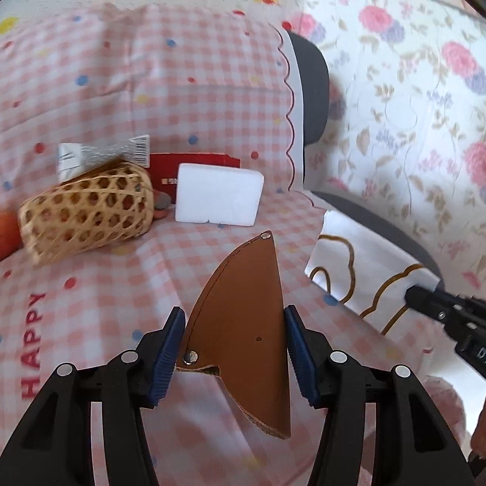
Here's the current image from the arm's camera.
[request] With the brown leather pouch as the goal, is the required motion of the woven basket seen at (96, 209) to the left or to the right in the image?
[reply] Right.
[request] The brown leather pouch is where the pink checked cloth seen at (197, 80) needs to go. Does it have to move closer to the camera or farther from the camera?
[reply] Closer.
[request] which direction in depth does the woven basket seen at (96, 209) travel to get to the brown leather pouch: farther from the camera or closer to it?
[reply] Closer.
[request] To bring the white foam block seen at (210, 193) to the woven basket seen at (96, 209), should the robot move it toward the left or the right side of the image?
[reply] Left.
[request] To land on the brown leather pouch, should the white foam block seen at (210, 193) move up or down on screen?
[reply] Down.
